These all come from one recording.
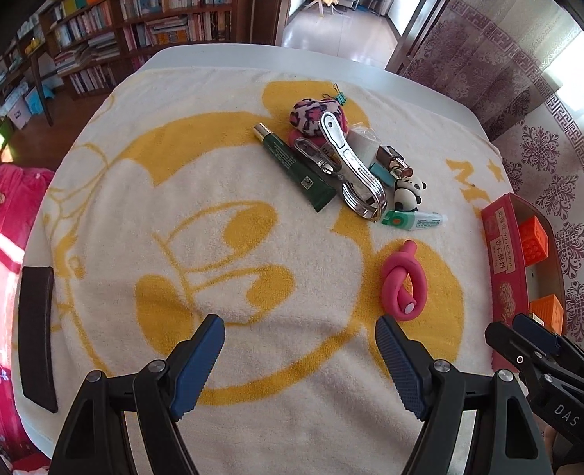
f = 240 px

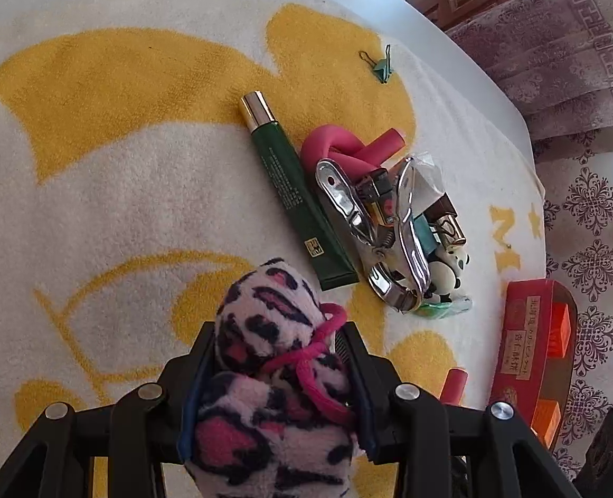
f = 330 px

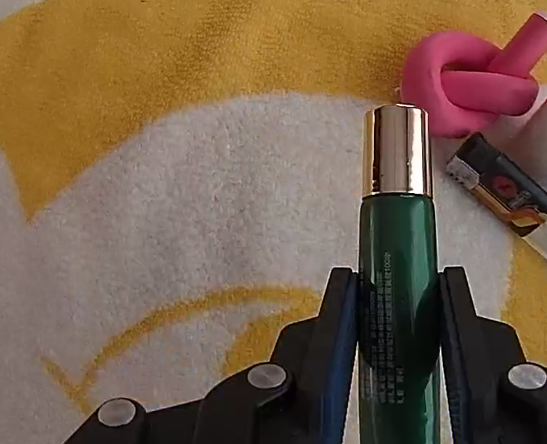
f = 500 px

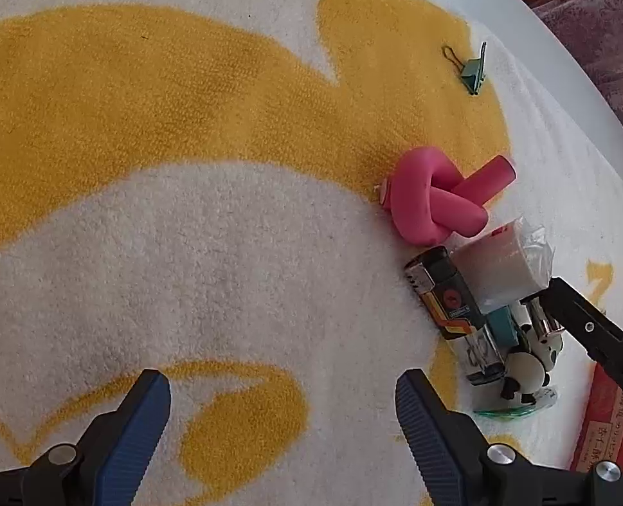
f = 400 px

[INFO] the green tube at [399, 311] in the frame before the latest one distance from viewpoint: 4.3 inches
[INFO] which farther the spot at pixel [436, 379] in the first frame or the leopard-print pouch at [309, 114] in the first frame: the leopard-print pouch at [309, 114] in the first frame
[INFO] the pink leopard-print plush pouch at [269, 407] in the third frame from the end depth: 3.1 inches
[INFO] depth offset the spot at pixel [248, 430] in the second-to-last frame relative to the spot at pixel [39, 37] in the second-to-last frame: -5.0 inches
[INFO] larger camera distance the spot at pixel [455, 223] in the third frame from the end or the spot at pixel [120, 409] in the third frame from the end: the spot at pixel [455, 223] in the third frame from the end
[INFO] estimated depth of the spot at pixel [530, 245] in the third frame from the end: 15.1 inches
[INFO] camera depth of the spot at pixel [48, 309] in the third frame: 7.2 inches
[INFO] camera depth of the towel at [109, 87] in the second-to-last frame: 7.8 inches
